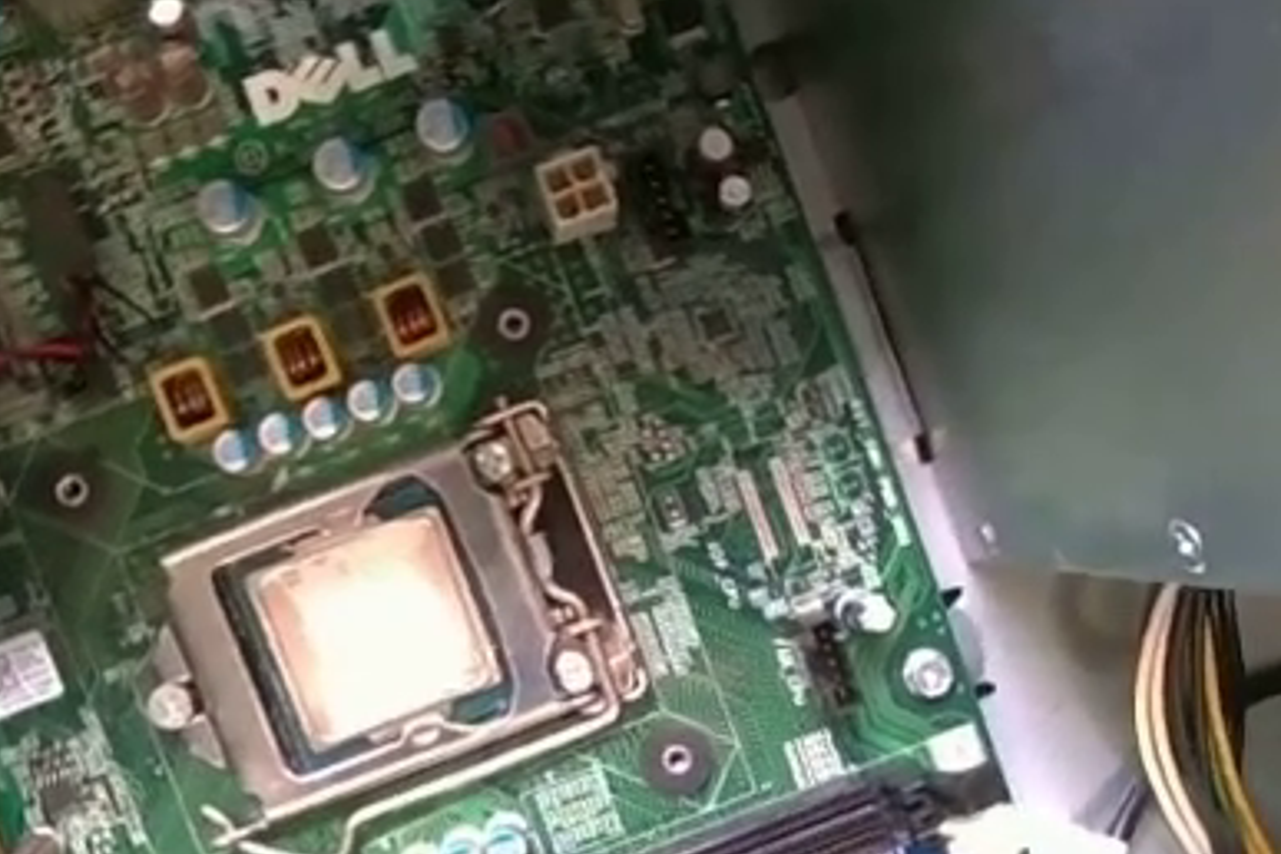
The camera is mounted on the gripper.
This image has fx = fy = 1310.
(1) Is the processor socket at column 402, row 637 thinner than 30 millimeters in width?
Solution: no
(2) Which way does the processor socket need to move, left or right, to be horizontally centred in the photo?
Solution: right
